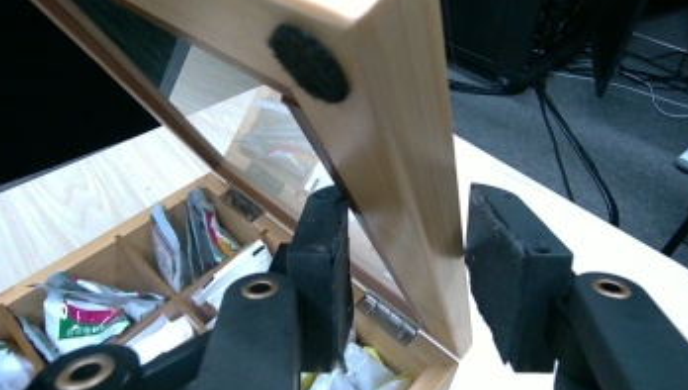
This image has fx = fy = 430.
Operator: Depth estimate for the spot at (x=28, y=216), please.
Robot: I'd estimate 41 centimeters.
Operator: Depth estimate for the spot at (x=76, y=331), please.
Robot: I'd estimate 26 centimeters.
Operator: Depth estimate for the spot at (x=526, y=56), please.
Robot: I'd estimate 156 centimeters.
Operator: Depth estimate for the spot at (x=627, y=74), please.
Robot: I'd estimate 180 centimeters.
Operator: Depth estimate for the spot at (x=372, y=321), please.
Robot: I'd estimate 25 centimeters.
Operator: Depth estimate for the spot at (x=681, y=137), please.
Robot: I'd estimate 149 centimeters.
